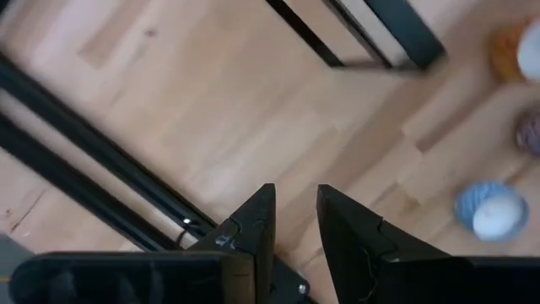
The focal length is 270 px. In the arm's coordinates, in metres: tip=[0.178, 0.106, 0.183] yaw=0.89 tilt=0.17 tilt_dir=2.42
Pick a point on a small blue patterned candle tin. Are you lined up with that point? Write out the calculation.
Small blue patterned candle tin: at (484, 191)
Spot straight below the gripper: (280, 139)
Offset right in the picture ≈ 0.223 m
Offset up in the picture ≈ -0.056 m
Picture right, in the arm's axes = (cos(yaw), sin(yaw)) = (cos(0.89), sin(0.89)) = (0.629, 0.777)
Picture up, in the arm's axes = (-sin(yaw), cos(yaw)) = (-0.777, 0.629)
Move = offset right · picture right + offset up · picture up = 0.223 · (0.629, 0.777) + (-0.056) · (-0.777, 0.629) = (0.184, 0.138) m
New position = tip + move = (0.178, 0.106) + (0.184, 0.138) = (0.362, 0.244) m
Length of the move = √(0.184² + 0.138²) = 0.230 m
Lined up (within 0.02 m)? 0.230 ≥ 0.02, so no
